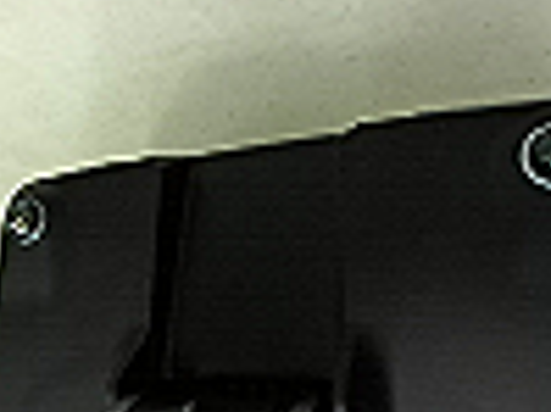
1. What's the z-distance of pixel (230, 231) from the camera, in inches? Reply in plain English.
Along the camera's viewing axis, pixel (230, 231) is 20.3in out.
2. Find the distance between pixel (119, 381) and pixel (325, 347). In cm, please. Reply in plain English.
The straight-line distance between pixel (119, 381) and pixel (325, 347) is 19.8cm.
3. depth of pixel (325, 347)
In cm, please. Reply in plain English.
The depth of pixel (325, 347) is 43.4cm.
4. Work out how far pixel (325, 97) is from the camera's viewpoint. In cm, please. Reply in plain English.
The camera is separated from pixel (325, 97) by 77.5cm.
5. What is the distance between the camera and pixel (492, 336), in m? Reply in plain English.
From where the picture was taken, pixel (492, 336) is about 0.376m away.
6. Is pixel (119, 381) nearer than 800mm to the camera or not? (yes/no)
yes
